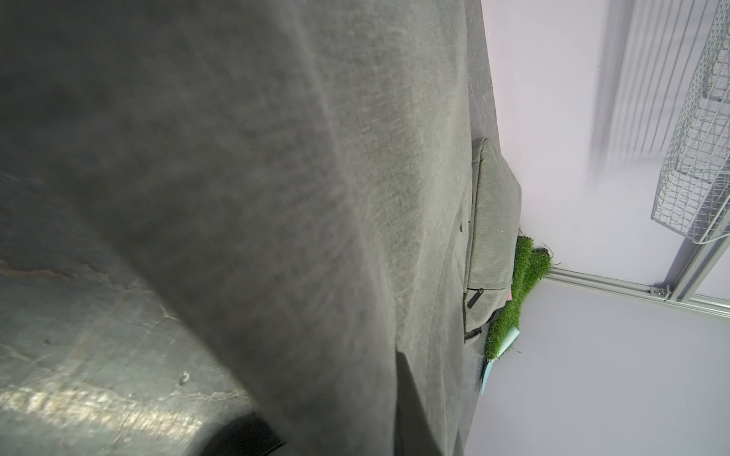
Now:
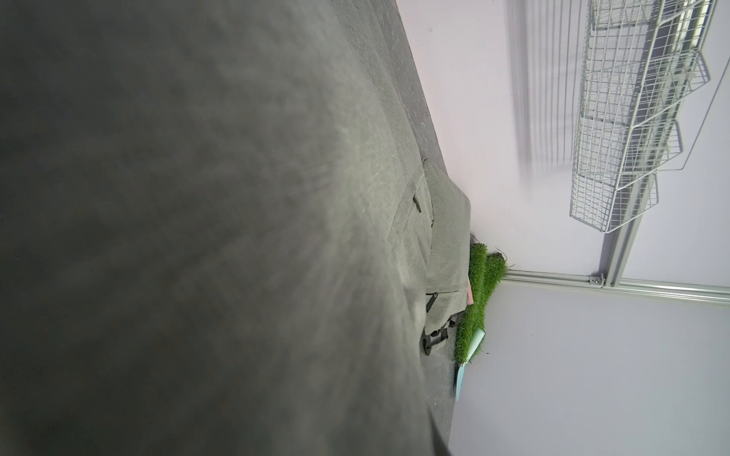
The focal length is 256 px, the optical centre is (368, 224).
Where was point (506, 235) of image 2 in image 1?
[557, 231]
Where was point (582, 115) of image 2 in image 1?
[704, 95]
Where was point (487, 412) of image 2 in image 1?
[512, 410]
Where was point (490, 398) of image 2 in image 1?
[517, 397]
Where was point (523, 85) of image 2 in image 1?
[618, 56]
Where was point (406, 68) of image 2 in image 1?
[474, 30]
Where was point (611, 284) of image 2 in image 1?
[678, 298]
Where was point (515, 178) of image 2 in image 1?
[582, 168]
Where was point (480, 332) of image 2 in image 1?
[515, 330]
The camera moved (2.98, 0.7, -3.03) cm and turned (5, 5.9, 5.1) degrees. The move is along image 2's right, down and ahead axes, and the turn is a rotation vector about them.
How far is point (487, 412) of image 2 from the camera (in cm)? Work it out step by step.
Match in image 1: (512, 410)
Lens distortion: small, but non-square pixels can throw off triangulation
Depth ≈ 74.9 cm
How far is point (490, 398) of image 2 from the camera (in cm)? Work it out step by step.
Match in image 1: (517, 397)
Lens distortion: small, but non-square pixels can throw off triangulation
Depth ≈ 76.6 cm
